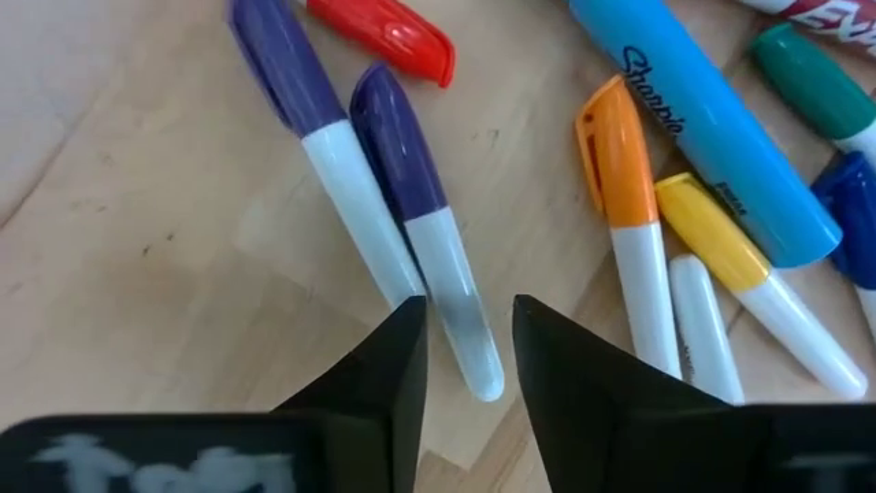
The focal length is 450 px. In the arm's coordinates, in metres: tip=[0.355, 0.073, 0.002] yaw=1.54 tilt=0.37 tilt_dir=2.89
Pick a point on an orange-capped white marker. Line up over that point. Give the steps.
Orange-capped white marker: pixel (627, 217)
Where the gripper would land: (477, 319)
Error right in the picture ≈ 0.038 m
Error up in the picture ≈ 0.026 m
Picture right, in the arm's axes = (cos(yaw), sin(yaw)) = (cos(1.54), sin(1.54)) = (0.031, 1.000)
Picture up, in the arm's axes = (-sin(yaw), cos(yaw)) = (-1.000, 0.031)
Move = error right × picture right + error up × picture up = 0.038 × (0.031, 1.000) + 0.026 × (-1.000, 0.031) = (-0.025, 0.039) m
Goal = tip + move = (0.355, 0.073) + (-0.025, 0.039) = (0.330, 0.112) m
Distance to move = √((-0.025)² + 0.039²) = 0.046 m
Lined up before moving (within 0.02 m)? 0.046 ≥ 0.02, so no
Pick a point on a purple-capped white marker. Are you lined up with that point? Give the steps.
Purple-capped white marker: pixel (422, 226)
Where the gripper would land: (477, 319)
Error right in the picture ≈ -0.015 m
Error up in the picture ≈ 0.023 m
Picture right, in the arm's axes = (cos(yaw), sin(yaw)) = (cos(1.54), sin(1.54)) = (0.031, 1.000)
Picture up, in the arm's axes = (-sin(yaw), cos(yaw)) = (-1.000, 0.031)
Move = error right × picture right + error up × picture up = -0.015 × (0.031, 1.000) + 0.023 × (-1.000, 0.031) = (-0.023, -0.014) m
Goal = tip + move = (0.355, 0.073) + (-0.023, -0.014) = (0.332, 0.059) m
Distance to move = √((-0.023)² + (-0.014)²) = 0.027 m
Lined up (within 0.02 m)? 0.027 ≥ 0.02, so no
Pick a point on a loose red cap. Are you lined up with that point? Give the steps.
Loose red cap: pixel (382, 36)
Where the gripper would land: (477, 319)
Error right in the picture ≈ -0.024 m
Error up in the picture ≈ 0.068 m
Picture right, in the arm's axes = (cos(yaw), sin(yaw)) = (cos(1.54), sin(1.54)) = (0.031, 1.000)
Picture up, in the arm's axes = (-sin(yaw), cos(yaw)) = (-1.000, 0.031)
Move = error right × picture right + error up × picture up = -0.024 × (0.031, 1.000) + 0.068 × (-1.000, 0.031) = (-0.069, -0.022) m
Goal = tip + move = (0.355, 0.073) + (-0.069, -0.022) = (0.286, 0.051) m
Distance to move = √((-0.069)² + (-0.022)²) = 0.072 m
Lined up (within 0.02 m)? 0.072 ≥ 0.02, so no
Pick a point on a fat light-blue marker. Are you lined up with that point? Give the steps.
Fat light-blue marker: pixel (705, 134)
Where the gripper would land: (477, 319)
Error right in the picture ≈ 0.056 m
Error up in the picture ≈ 0.046 m
Picture right, in the arm's axes = (cos(yaw), sin(yaw)) = (cos(1.54), sin(1.54)) = (0.031, 1.000)
Picture up, in the arm's axes = (-sin(yaw), cos(yaw)) = (-1.000, 0.031)
Move = error right × picture right + error up × picture up = 0.056 × (0.031, 1.000) + 0.046 × (-1.000, 0.031) = (-0.044, 0.057) m
Goal = tip + move = (0.355, 0.073) + (-0.044, 0.057) = (0.311, 0.130) m
Distance to move = √((-0.044)² + 0.057²) = 0.072 m
Lined up (within 0.02 m)? 0.072 ≥ 0.02, so no
